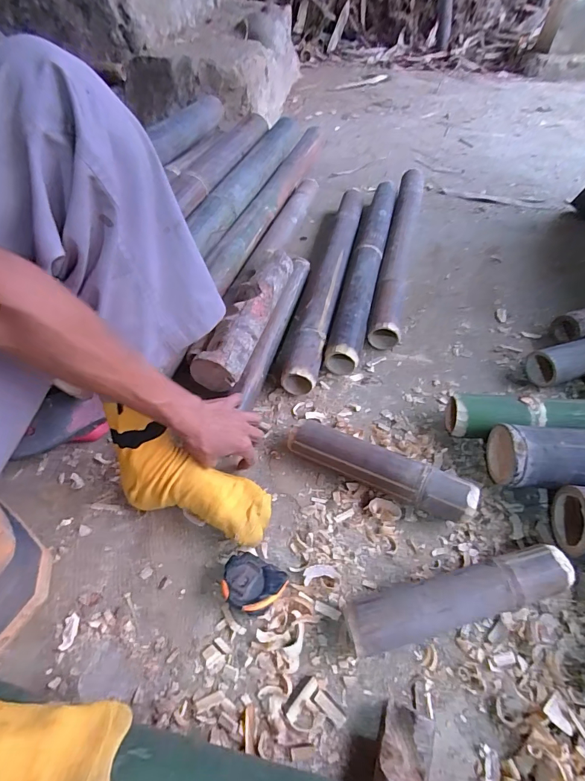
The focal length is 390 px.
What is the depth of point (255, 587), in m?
0.437
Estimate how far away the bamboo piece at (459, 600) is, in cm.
42.6
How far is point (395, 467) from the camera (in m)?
0.505
